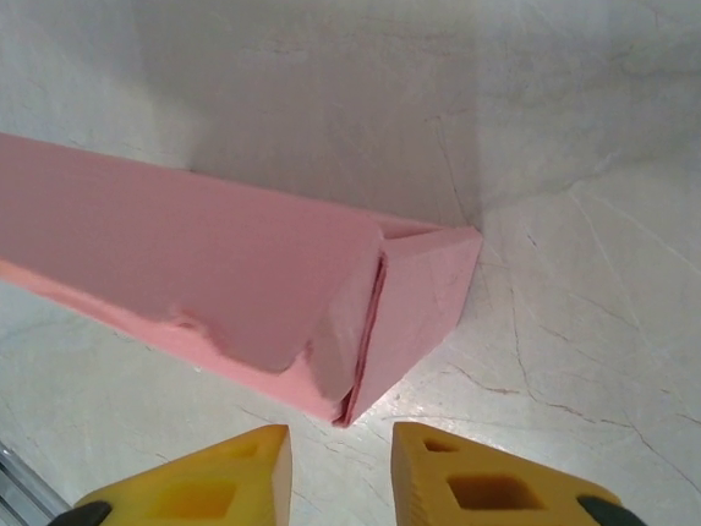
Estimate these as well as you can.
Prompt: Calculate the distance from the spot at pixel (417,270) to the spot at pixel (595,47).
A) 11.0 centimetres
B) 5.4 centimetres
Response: A

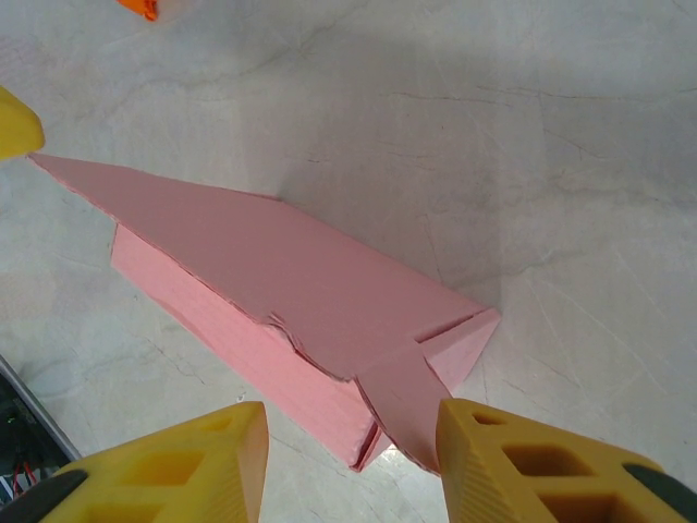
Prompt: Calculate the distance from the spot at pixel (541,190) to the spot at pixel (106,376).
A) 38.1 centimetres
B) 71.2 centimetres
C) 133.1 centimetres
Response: A

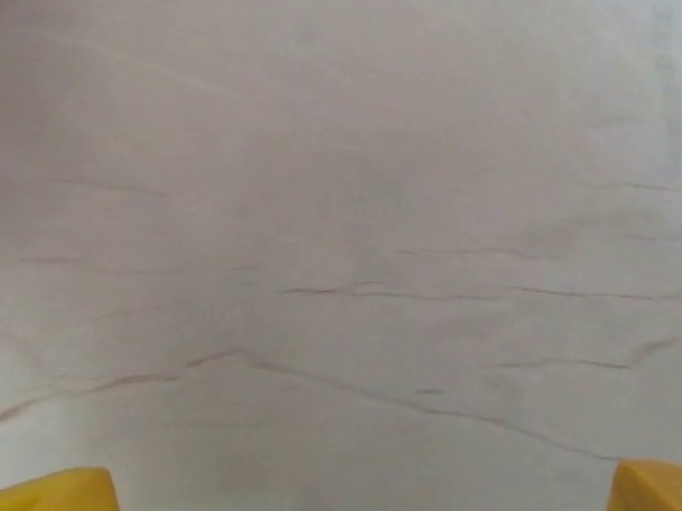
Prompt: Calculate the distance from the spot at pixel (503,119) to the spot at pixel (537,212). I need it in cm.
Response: 2.4 centimetres

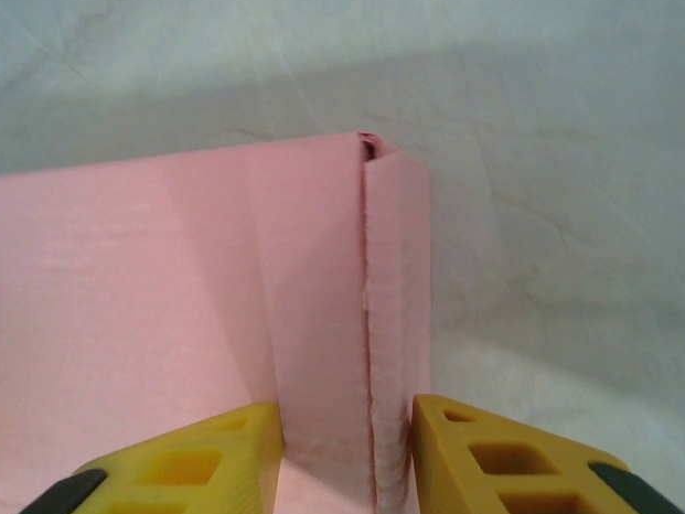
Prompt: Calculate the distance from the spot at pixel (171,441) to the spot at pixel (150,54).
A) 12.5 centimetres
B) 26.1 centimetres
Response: A

